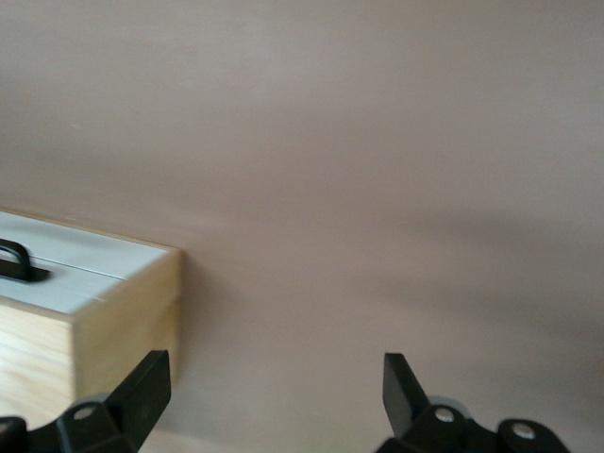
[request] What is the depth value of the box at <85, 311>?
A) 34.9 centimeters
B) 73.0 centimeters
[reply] A
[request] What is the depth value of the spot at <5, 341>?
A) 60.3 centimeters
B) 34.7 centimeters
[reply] B
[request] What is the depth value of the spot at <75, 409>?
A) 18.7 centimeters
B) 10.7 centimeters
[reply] B
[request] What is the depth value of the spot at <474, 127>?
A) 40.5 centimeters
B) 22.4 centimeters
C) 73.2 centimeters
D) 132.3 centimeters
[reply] A
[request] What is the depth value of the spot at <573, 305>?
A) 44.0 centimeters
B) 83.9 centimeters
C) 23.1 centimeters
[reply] A
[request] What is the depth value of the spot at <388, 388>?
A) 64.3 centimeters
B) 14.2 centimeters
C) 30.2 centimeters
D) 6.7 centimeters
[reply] B
